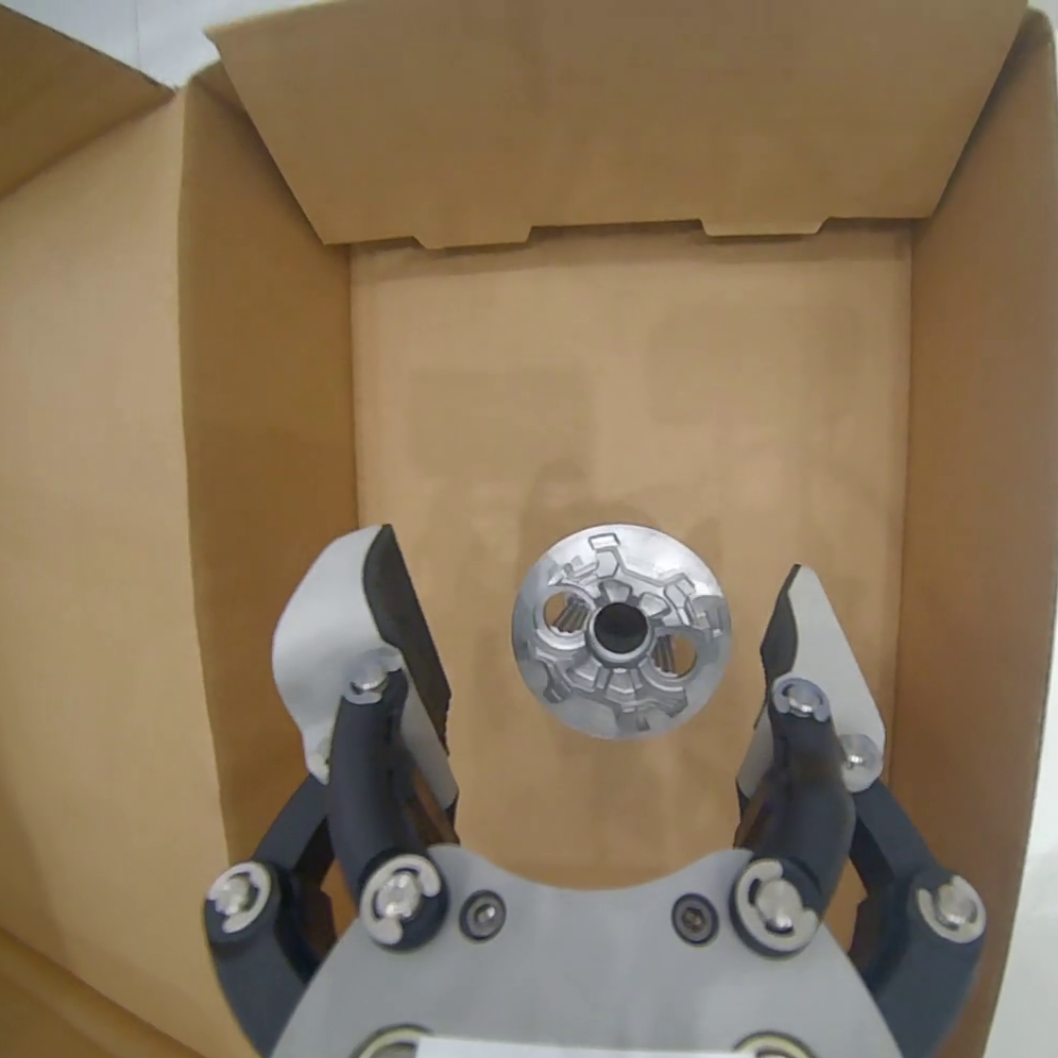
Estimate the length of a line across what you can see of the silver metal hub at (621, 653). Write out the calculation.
True size ~ 5.8 cm
Edges: (621, 525), (621, 738)
Apparent size = 738 - 525 = 213 px
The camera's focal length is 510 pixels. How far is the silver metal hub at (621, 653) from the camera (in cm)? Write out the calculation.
Depth = focal length * true size / apparent size = 510 * 5.8 / 213 = 13.9 cm
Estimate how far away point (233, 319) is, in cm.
13.6
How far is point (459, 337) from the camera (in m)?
0.18
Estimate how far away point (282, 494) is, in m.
0.16
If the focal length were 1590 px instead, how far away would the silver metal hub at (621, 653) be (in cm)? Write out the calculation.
Depth = focal length * true size / apparent size = 1590 * 5.8 / 213 = 43.3 cm
